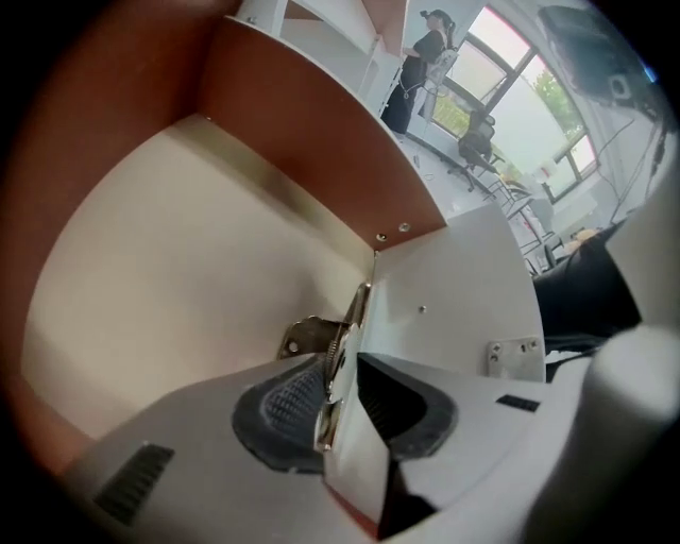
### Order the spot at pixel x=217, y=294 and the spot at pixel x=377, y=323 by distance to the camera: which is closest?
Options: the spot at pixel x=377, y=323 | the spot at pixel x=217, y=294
the spot at pixel x=217, y=294

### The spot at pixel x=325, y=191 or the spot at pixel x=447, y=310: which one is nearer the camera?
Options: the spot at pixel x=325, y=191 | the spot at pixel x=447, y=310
the spot at pixel x=447, y=310

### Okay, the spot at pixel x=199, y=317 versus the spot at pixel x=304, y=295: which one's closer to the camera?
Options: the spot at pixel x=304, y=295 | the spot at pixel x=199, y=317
the spot at pixel x=199, y=317

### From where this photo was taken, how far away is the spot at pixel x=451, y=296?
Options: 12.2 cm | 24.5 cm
12.2 cm

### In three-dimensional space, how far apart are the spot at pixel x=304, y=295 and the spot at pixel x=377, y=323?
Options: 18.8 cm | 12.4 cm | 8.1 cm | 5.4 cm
8.1 cm

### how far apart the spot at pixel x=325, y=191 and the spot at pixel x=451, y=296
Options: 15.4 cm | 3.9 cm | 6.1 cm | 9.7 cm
15.4 cm

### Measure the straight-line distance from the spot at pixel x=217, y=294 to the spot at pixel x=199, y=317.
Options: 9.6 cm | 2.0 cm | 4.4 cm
2.0 cm

